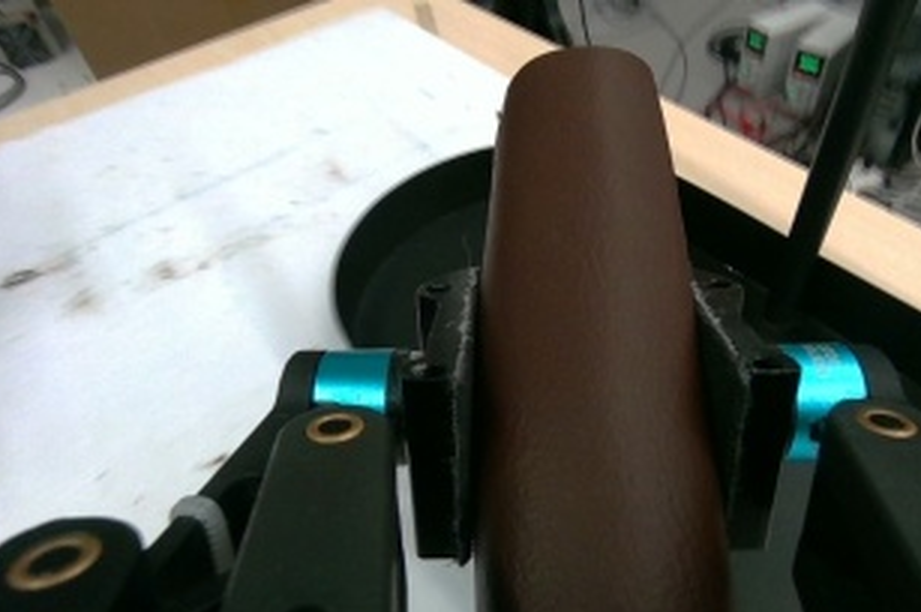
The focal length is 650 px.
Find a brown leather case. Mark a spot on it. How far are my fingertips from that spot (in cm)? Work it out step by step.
Where the fingertips would meet: pixel (572, 409), depth ~ 11.2 cm
Brown leather case: pixel (592, 394), depth ~ 9.3 cm
Forward = object depth - fingertip depth = 9.3 - 11.2 = -1.9 cm
Right of the fingertips ~ 0.1 cm
Down from the fingertips ~ -0.4 cm
Distance = sqrt(forward**2 + right**2 + down**2) = sqrt((-1.9)**2 + 0.1**2 + (-0.4)**2) = 1.9 cm
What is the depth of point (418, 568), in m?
0.205
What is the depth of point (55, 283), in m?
0.311
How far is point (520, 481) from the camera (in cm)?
8.9
